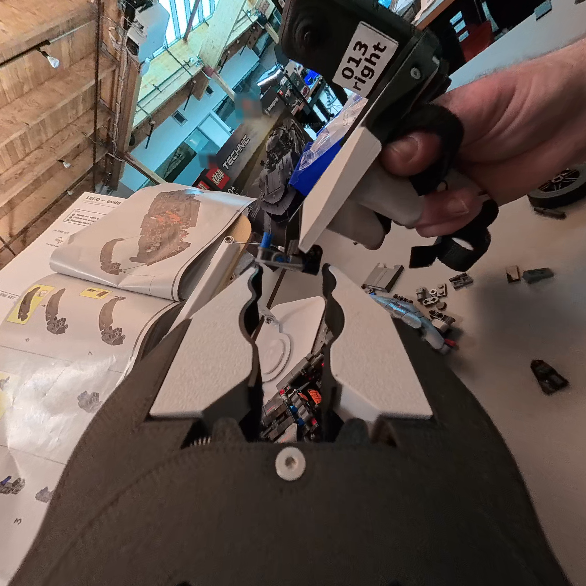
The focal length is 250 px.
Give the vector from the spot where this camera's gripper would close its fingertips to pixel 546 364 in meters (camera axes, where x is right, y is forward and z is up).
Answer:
(0.175, 0.019, -0.065)

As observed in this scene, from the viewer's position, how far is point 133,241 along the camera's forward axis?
13.58 inches

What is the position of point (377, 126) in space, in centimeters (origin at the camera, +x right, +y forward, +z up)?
(4.0, 11.8, 8.0)

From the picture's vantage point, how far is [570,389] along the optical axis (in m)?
0.160

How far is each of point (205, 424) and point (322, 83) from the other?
410.0 centimetres

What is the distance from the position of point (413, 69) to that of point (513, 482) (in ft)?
0.537

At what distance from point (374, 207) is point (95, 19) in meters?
5.770

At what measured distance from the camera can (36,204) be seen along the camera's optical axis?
187.47 inches

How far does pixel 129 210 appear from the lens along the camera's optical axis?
388mm

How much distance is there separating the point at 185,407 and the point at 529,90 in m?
0.214

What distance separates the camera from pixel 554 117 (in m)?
0.134

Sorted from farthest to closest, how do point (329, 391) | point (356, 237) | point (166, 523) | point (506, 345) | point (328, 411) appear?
point (328, 411) → point (506, 345) → point (356, 237) → point (329, 391) → point (166, 523)

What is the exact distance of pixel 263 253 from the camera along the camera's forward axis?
0.446 feet

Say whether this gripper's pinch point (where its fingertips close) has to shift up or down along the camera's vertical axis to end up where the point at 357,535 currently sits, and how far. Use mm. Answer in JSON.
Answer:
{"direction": "down", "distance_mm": 55}

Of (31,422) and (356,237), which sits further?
(31,422)

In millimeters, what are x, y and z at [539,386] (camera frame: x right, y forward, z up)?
(172, 172, -65)

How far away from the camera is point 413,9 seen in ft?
4.091

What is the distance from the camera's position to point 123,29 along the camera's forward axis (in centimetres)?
347.5

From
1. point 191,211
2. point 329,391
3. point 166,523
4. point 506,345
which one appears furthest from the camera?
point 191,211

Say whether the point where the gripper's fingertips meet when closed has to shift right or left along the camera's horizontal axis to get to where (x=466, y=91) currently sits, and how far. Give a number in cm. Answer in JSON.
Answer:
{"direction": "right", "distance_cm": 9.5}

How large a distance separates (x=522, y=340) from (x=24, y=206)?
702.0 cm

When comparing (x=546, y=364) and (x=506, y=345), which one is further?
(x=506, y=345)

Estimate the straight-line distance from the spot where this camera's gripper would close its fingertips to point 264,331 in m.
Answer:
0.347

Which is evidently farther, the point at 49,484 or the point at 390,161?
the point at 49,484

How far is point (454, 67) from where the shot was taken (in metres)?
1.264

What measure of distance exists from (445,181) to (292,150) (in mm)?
594

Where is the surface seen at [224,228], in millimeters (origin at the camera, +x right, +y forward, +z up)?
(-101, 363, 95)
